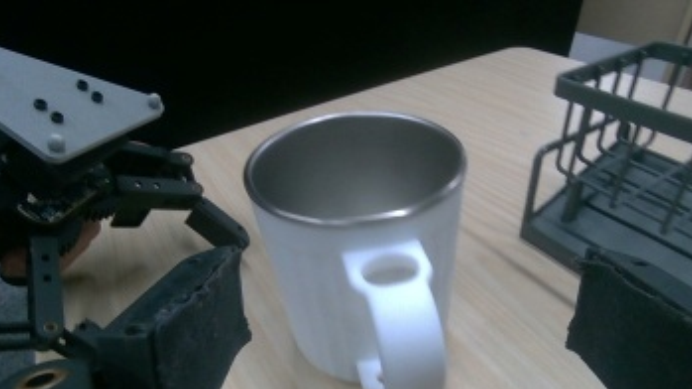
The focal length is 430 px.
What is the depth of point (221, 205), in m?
0.34
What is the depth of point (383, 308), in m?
0.13
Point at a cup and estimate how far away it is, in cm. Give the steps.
Position in the image: (351, 177)
Endpoints: (335, 376), (360, 111)
Apparent size = √((360 − 335)² + (376 − 111)²) = 266 px
Physical size ≈ 12.5 cm
Depth = focal length × physical size / apparent size = 430 × 12.5 / 266 = 20.2 cm
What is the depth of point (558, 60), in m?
0.54
